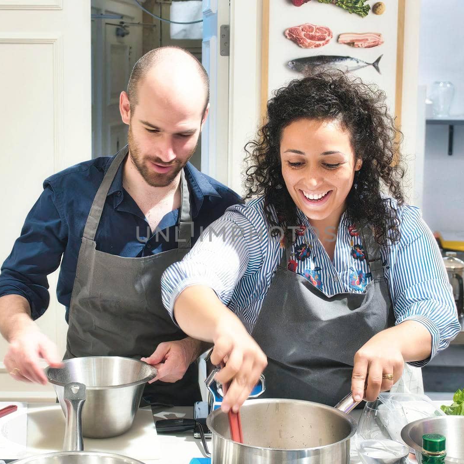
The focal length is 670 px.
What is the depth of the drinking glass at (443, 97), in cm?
408.2
